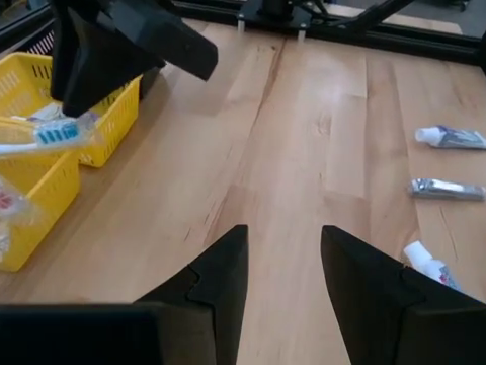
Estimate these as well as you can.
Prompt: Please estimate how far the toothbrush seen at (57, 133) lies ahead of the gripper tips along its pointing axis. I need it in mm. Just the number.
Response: 155

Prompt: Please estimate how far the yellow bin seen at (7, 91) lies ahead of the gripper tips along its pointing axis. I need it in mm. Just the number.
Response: 272

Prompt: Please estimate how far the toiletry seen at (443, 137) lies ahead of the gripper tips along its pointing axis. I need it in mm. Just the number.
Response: 280

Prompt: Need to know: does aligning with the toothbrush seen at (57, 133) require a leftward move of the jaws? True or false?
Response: true

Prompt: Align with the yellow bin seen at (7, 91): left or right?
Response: left

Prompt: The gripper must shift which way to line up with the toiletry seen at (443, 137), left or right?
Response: right

